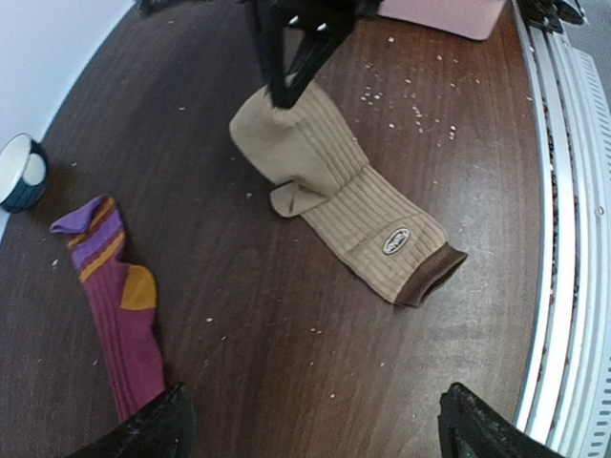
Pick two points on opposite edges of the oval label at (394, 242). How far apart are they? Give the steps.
True size ≈ 2.9 cm
Endpoints: (384, 253), (407, 230)
Size in the image = √((407 - 384)² + (253 - 230)²) = 33 px
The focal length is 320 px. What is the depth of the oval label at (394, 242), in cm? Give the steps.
Depth = focal length · true size / size in the image = 320 · 2.9 / 33 = 28.1 cm
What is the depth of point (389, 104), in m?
0.32
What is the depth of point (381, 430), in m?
0.23
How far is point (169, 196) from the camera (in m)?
0.31
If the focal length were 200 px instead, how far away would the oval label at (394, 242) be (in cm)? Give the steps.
Depth = focal length · true size / size in the image = 200 · 2.9 / 33 = 17.6 cm
